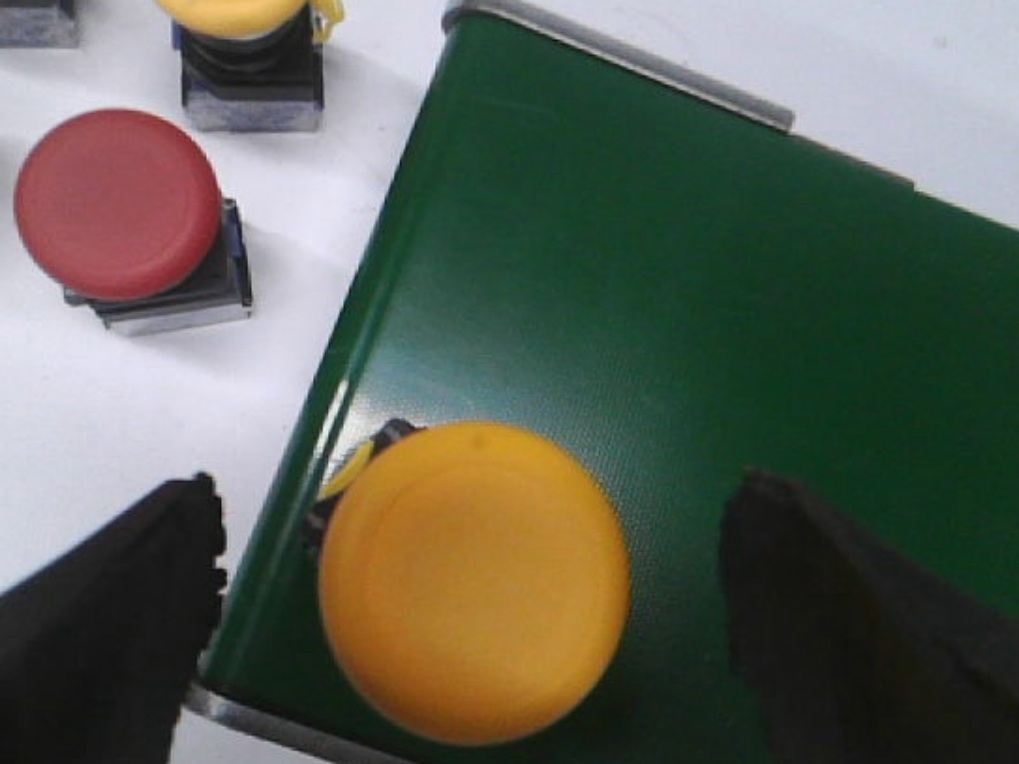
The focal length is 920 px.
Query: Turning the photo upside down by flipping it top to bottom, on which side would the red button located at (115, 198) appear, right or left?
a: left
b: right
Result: a
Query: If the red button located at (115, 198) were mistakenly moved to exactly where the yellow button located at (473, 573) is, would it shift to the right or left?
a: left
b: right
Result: b
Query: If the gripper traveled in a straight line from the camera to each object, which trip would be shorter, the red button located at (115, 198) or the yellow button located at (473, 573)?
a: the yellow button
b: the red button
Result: a
